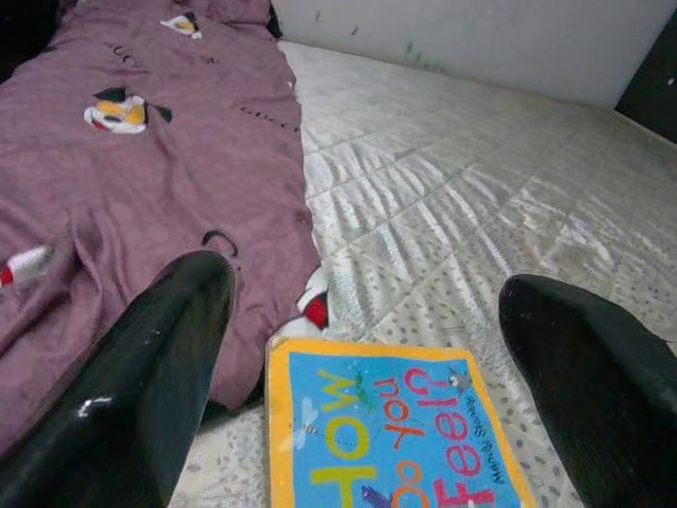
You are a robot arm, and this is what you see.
When the book at (391, 434) and the spot at (394, 147) are compared by camera distance, the farther is the spot at (394, 147).
The picture puts the spot at (220, 399) at a depth of twenty-eight centimetres.
The depth of the spot at (322, 194) is fifty-eight centimetres.
The spot at (602, 327) has a depth from the camera of seven centimetres.
